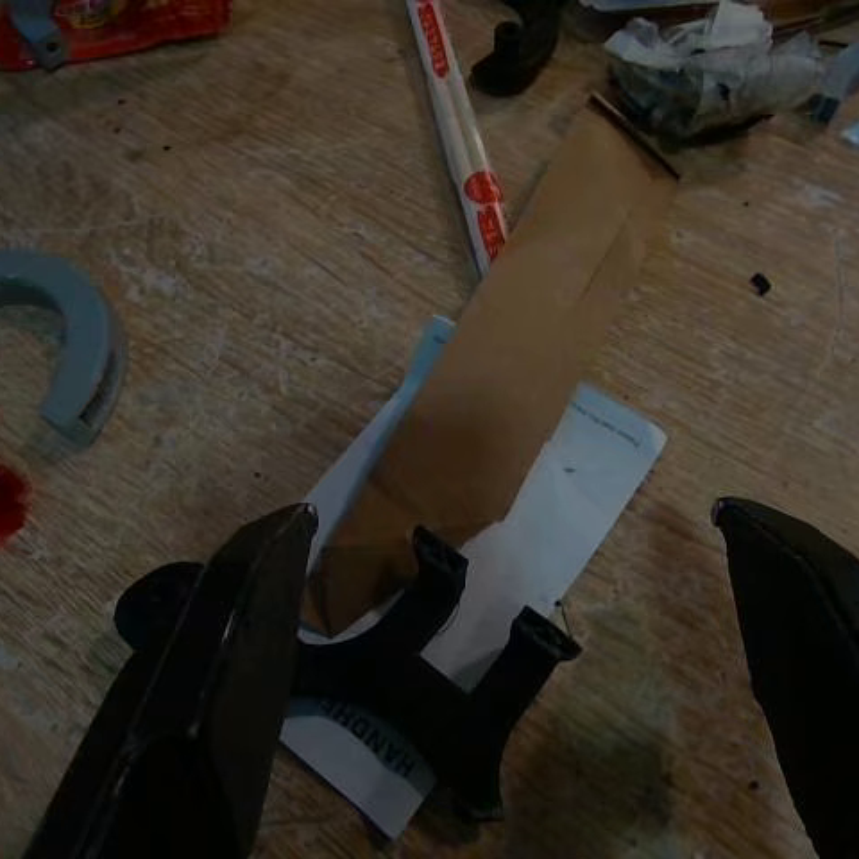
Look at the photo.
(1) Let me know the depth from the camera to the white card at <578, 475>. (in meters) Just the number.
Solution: 0.134
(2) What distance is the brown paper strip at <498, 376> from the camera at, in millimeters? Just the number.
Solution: 139
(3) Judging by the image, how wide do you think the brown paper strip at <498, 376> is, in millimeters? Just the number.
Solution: 26
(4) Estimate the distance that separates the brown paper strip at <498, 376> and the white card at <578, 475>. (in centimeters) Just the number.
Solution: 2.4
